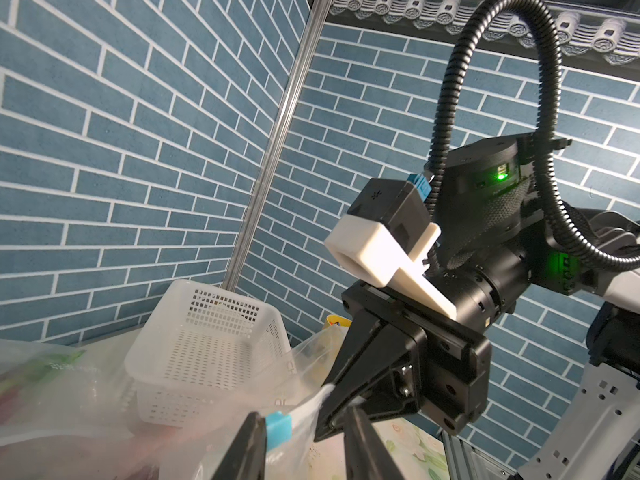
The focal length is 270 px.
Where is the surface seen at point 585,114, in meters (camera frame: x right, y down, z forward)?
(0.555, -0.244, 0.626)

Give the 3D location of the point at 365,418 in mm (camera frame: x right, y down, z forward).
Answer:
(14, 53, 84)

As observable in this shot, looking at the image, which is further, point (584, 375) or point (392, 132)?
point (392, 132)

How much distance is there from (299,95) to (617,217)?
2.498 feet

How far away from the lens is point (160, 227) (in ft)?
1.862

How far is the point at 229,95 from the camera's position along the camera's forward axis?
62.2 cm

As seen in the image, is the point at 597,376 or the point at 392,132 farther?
the point at 392,132

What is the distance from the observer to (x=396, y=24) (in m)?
0.745

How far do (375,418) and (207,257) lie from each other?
26.94 inches

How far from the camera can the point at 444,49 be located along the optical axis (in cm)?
70.6

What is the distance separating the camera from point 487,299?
196mm

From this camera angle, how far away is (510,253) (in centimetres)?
21.6

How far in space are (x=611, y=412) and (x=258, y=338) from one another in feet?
1.998

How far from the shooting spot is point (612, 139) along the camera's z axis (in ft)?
2.006

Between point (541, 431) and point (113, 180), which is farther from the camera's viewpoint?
point (541, 431)

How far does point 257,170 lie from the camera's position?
0.822 metres

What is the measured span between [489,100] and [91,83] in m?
0.776
